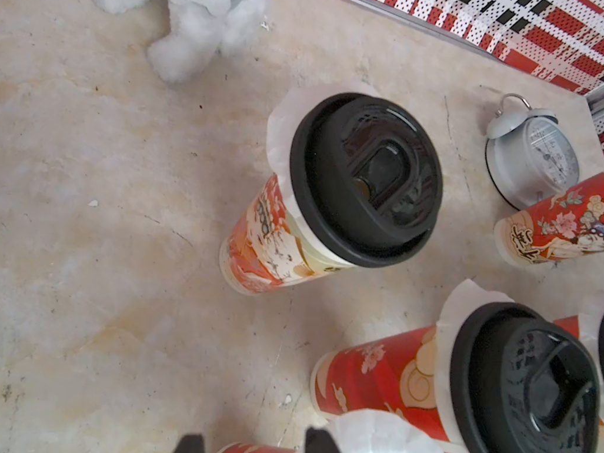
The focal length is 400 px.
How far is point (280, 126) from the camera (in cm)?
20.4
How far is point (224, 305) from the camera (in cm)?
33.9
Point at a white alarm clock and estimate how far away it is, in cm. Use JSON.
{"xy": [531, 156], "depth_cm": 50.0}
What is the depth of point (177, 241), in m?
0.34
